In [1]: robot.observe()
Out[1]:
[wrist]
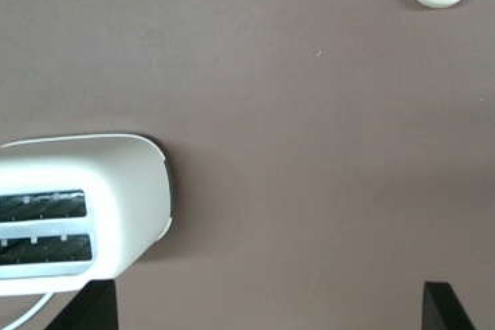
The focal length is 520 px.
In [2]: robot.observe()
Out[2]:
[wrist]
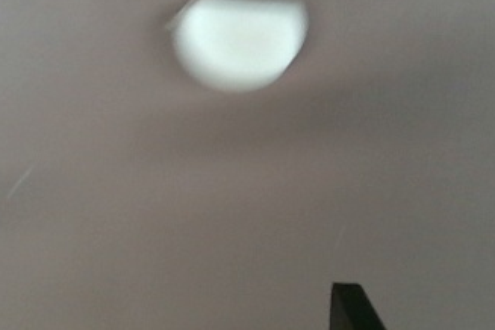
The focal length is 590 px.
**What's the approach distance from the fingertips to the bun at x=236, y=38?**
155 millimetres.

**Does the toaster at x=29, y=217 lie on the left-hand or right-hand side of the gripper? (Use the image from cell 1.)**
Left.

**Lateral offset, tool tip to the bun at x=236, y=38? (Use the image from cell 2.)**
33 millimetres to the right.

